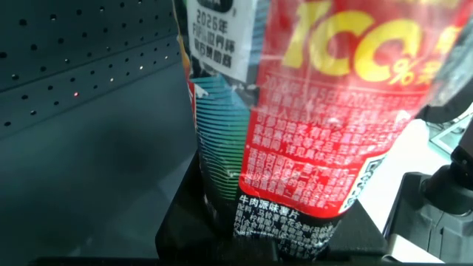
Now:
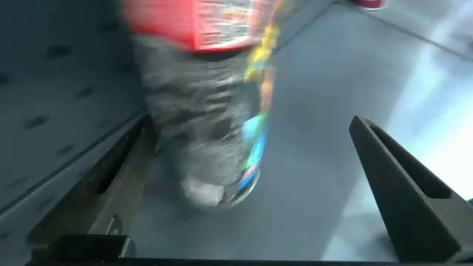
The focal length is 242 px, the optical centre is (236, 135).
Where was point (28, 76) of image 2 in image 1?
[34, 24]
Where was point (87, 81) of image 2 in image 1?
[61, 35]
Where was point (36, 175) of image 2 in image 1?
[23, 77]
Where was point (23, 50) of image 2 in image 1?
[35, 13]
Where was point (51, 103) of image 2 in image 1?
[40, 40]
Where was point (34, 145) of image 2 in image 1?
[27, 60]
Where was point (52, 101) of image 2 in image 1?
[41, 40]
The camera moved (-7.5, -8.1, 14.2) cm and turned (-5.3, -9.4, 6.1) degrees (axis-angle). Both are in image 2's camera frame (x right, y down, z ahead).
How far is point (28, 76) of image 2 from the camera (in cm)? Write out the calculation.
Same point in image 1: (34, 24)
Lens distortion: small
Without the rotation = (34, 24) rotated by (5.3, 9.4, -6.1) degrees = (77, 29)
Disparity in x = 77 - 28 = 49 px
Pixels from centre = 77 - 236 = -159 px
Depth = (focal length * move right - pixels from centre * move ahead) / disparity = (242 * (-7.5) - (-159) * 14.2) / 49 = (-1815 - (-2257.8)) / 49 = 442.8 / 49 = 9.0 cm
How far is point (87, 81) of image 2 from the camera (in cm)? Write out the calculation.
Same point in image 1: (61, 35)
Lens distortion: small
Without the rotation = (61, 35) rotated by (5.3, 9.4, -6.1) degrees = (101, 36)
Disparity in y = 36 - 81 = -45 px
Pixels from centre = 36 - 135 = -99 px
Depth = (focal length * move down - pixels from centre * move ahead) / disparity = (242 * (-8.1) - (-99) * 14.2) / (-45) = (-1960.2 - (-1405.8)) / (-45) = -554.4 / (-45) = 12.3 cm
